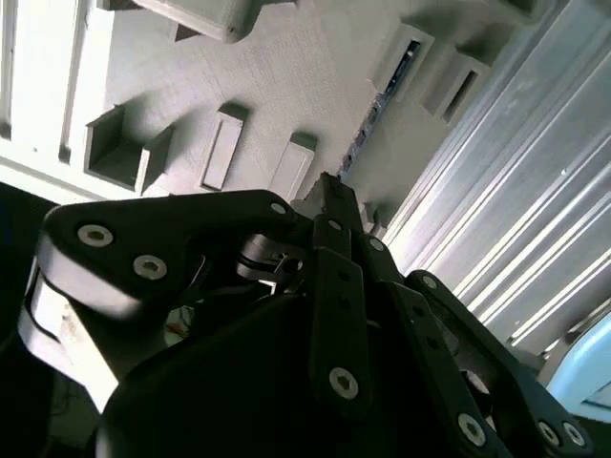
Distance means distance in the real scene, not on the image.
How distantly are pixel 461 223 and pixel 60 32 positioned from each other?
29.1 cm

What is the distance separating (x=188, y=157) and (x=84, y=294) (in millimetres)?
195

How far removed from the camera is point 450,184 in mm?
262

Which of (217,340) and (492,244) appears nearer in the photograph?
(217,340)

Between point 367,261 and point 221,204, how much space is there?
0.160 feet

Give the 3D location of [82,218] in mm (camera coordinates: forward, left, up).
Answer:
(79, 47, 2)

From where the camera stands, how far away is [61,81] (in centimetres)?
23.8

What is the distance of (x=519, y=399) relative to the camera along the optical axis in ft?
0.292

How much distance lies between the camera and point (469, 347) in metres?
0.107

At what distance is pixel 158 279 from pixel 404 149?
0.670 feet

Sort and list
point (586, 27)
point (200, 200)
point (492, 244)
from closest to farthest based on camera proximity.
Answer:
1. point (200, 200)
2. point (586, 27)
3. point (492, 244)

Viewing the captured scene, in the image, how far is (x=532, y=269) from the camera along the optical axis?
0.298 metres

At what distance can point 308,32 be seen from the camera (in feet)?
0.692

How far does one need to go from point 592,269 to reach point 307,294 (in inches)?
11.98

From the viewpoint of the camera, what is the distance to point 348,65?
219mm

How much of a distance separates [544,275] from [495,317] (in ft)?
0.180

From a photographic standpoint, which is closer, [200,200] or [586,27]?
[200,200]

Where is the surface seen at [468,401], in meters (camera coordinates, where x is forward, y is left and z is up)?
(0.075, -0.033, -0.035)

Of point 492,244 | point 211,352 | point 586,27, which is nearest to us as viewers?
point 211,352

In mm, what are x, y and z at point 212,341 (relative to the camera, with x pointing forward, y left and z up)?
(71, 17, -22)

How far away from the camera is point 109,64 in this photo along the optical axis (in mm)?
224

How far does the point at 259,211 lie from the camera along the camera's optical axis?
112mm

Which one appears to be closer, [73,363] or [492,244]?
[73,363]
